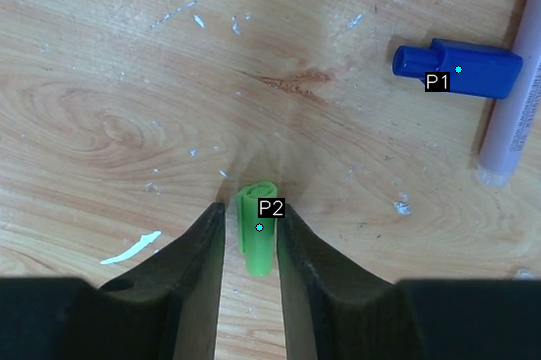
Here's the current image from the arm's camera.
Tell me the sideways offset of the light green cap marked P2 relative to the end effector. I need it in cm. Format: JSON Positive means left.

{"left_cm": -0.8}

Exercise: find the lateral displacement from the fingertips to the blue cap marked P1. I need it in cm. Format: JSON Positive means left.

{"left_cm": -6.4}

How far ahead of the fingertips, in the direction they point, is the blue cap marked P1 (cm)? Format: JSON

{"estimate_cm": 0.8}

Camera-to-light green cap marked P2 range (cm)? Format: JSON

{"estimate_cm": 14.7}

